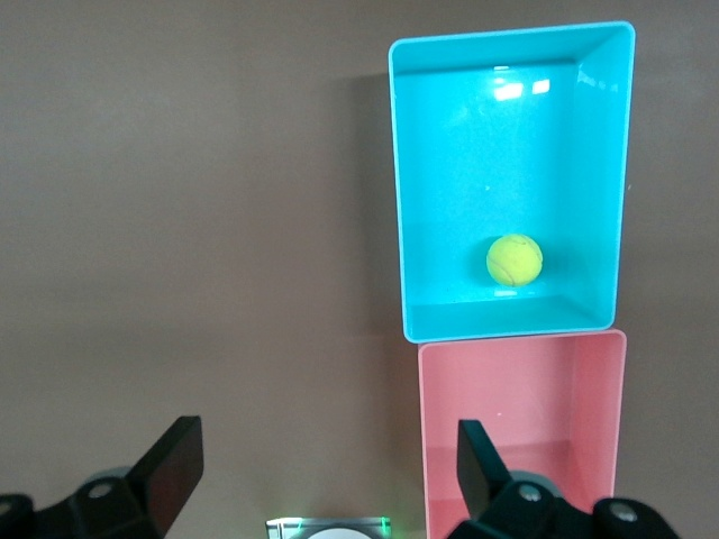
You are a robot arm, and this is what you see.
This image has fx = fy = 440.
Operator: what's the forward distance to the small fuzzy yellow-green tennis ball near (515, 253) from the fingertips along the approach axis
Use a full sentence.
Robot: Moving straight along its axis, the tool tip reaches the level of the small fuzzy yellow-green tennis ball near (515, 253) after 360mm.
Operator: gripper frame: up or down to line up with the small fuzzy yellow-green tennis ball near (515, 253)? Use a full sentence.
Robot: In the gripper's frame, the vertical direction toward the small fuzzy yellow-green tennis ball near (515, 253) is up.
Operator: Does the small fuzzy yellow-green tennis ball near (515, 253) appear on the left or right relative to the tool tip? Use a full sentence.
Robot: Measured against the claw, the small fuzzy yellow-green tennis ball near (515, 253) lies right.
